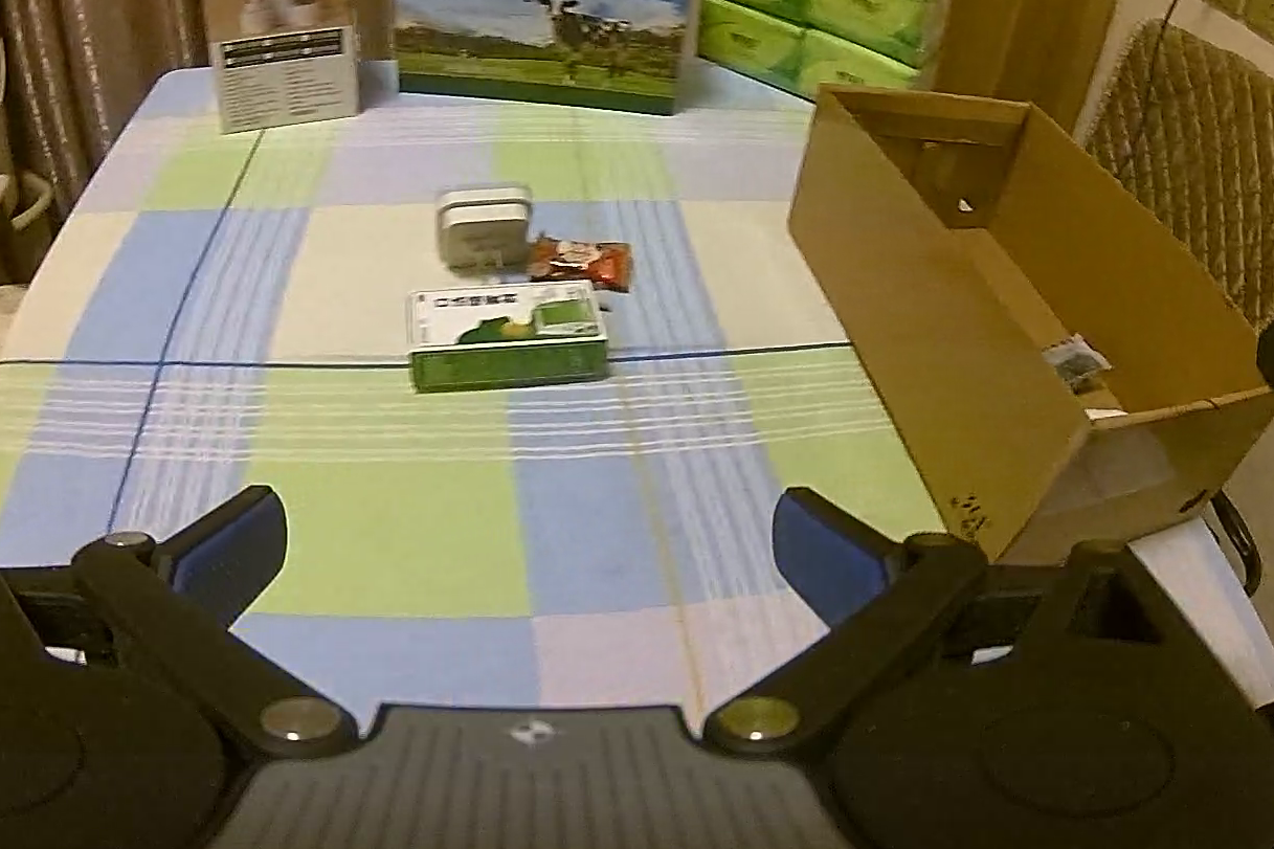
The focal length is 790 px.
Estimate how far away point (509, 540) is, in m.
0.378
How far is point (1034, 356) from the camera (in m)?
0.308
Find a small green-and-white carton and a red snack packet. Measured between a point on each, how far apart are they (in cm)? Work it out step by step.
Small green-and-white carton: at (508, 332), depth ≈ 45.0 cm
Red snack packet: at (554, 261), depth ≈ 53.0 cm
Gap across the image ≈ 5.4 cm
Depth gap = 53.0 − 45.0 = 8.0 cm
Total distance = √(gap across the image² + depth gap²) = √(5.4² + 8.0²) = 9.7 cm
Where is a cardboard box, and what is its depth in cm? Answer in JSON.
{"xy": [1013, 266], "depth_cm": 57.8}
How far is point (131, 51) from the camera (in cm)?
147.0
